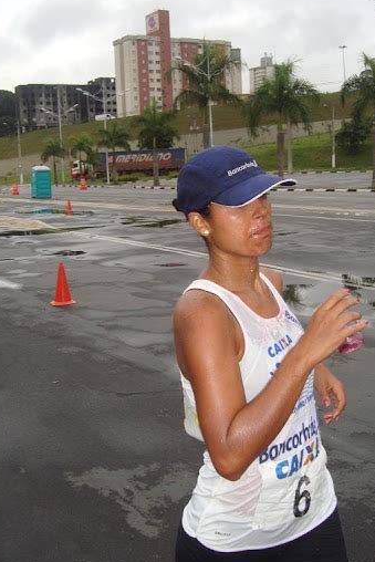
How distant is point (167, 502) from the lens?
4.25 meters

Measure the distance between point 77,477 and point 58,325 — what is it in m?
4.67

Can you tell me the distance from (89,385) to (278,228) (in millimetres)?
14187

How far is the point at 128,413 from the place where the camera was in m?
5.80

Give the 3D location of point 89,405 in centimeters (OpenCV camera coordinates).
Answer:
(-83, 105, 602)

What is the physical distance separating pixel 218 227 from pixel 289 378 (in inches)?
20.9

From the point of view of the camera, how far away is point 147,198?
38192mm

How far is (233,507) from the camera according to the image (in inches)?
81.0

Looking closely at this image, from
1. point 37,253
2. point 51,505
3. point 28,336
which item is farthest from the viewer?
point 37,253

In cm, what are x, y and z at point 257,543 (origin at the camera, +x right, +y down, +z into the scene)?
(20, 77, 208)

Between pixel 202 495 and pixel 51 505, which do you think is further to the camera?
pixel 51 505

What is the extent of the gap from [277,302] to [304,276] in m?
9.94

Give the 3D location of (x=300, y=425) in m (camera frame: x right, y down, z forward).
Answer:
(0.35, 0.44, 2.16)

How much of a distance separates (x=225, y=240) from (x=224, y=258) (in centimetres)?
6

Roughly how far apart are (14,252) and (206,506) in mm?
15999

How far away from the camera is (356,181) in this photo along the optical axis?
147 ft

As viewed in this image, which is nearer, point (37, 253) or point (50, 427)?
point (50, 427)

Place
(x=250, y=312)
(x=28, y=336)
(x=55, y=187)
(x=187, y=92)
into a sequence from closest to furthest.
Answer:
(x=250, y=312) < (x=28, y=336) < (x=187, y=92) < (x=55, y=187)

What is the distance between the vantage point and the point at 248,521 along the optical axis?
206cm

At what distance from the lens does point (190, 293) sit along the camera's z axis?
2.05m

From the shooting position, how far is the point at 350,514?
3977 mm

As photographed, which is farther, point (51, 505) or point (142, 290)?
point (142, 290)

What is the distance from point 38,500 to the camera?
4.33 m
